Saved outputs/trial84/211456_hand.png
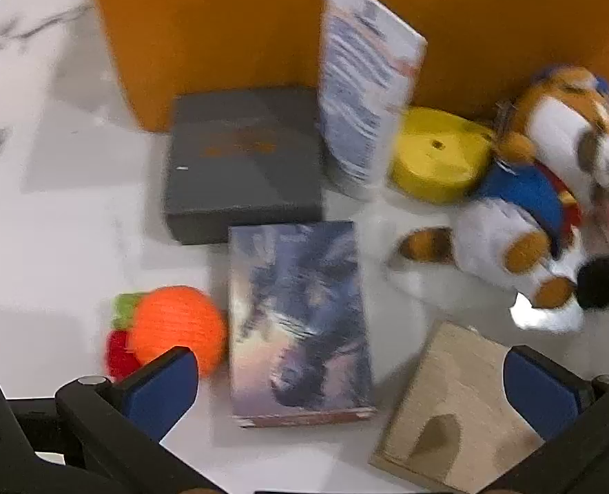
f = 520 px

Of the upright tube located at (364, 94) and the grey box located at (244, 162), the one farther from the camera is the grey box.
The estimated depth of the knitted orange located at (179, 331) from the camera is 188 mm.
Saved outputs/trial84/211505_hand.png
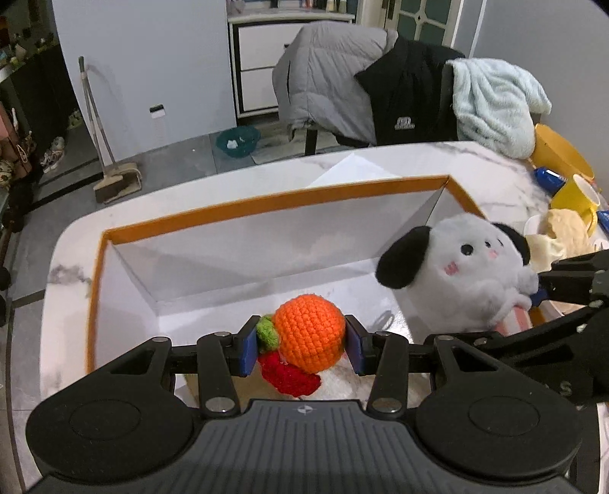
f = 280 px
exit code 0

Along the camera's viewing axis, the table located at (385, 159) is 421 mm out.
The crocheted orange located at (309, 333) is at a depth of 122 mm.
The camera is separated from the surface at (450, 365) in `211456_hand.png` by 210 mm.
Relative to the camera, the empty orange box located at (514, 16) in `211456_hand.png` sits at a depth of 210 mm.
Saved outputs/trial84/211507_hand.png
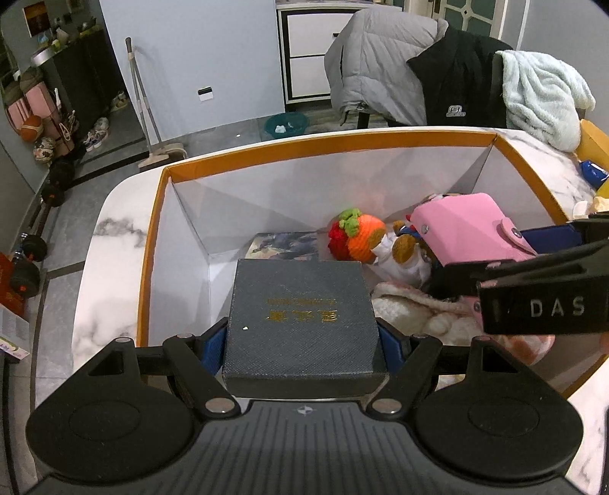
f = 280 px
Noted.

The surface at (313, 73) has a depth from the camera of 1519 mm.
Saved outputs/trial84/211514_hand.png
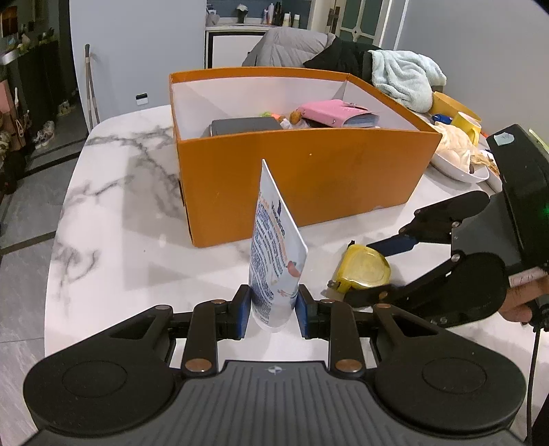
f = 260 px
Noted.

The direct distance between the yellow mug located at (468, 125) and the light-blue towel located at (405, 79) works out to 288 mm.
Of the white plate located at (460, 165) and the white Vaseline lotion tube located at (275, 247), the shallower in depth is the white Vaseline lotion tube.
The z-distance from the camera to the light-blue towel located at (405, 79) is 639 mm.
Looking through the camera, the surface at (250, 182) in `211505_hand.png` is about 376 mm away.
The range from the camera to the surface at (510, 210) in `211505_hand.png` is 379 mm.
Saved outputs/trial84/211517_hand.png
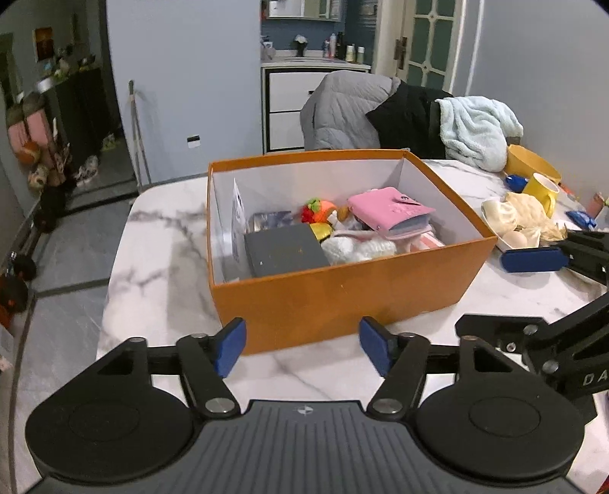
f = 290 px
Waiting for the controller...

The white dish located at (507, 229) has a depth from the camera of 398 mm.
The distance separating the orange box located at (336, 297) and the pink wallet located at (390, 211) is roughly 130 mm.
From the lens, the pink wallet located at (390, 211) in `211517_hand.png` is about 313 mm away.
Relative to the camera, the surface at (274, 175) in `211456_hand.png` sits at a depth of 224 mm.
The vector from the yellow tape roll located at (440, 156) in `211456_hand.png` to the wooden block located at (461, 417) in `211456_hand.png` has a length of 126 mm.
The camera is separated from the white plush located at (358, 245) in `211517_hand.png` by 319 mm.
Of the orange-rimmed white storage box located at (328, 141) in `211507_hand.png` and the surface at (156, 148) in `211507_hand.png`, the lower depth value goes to the orange-rimmed white storage box located at (328, 141) in `211507_hand.png`.
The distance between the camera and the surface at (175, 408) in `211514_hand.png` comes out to 43 mm.
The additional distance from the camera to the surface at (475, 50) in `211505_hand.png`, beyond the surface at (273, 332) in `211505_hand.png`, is 613 mm.
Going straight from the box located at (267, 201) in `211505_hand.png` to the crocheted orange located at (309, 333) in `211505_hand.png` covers 113 mm.
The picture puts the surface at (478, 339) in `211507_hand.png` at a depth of 87 mm.
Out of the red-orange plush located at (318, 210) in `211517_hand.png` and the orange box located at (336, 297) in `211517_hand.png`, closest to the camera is the orange box.
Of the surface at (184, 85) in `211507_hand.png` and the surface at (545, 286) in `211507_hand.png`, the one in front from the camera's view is the surface at (545, 286) in `211507_hand.png`.
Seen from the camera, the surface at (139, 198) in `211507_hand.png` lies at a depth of 338 mm.
